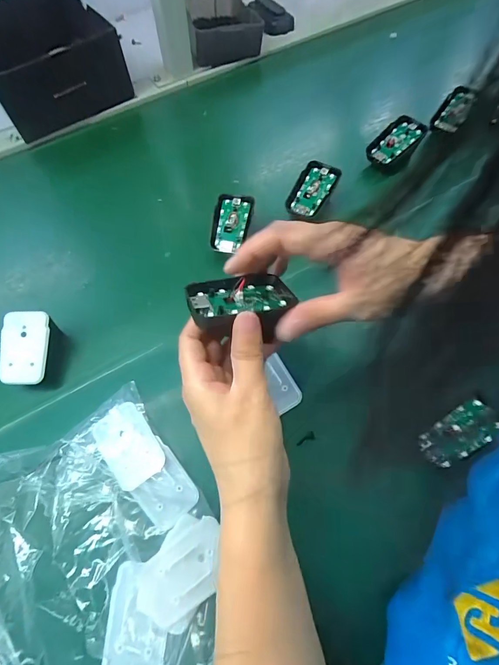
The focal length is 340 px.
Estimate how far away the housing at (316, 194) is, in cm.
40.8
